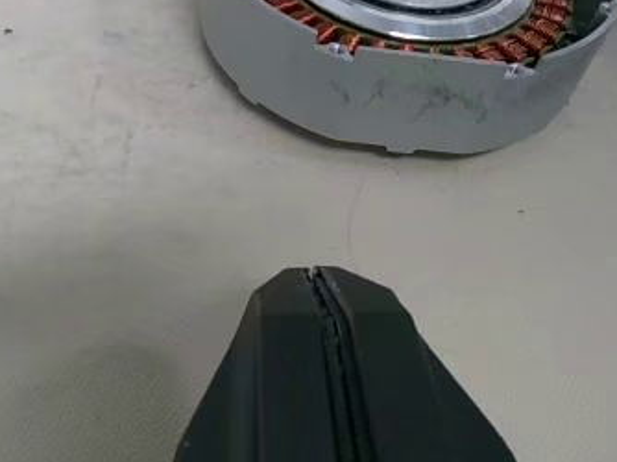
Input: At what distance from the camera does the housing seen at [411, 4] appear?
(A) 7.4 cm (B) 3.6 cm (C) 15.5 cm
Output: C
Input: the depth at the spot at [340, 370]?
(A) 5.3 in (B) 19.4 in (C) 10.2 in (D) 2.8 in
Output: D
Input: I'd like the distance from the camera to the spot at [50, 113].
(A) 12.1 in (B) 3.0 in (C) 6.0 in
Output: C
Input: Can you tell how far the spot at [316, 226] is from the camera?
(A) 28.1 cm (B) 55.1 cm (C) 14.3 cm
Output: C
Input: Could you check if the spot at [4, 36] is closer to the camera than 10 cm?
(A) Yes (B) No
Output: B
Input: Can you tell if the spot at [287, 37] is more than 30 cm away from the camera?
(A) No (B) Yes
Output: A
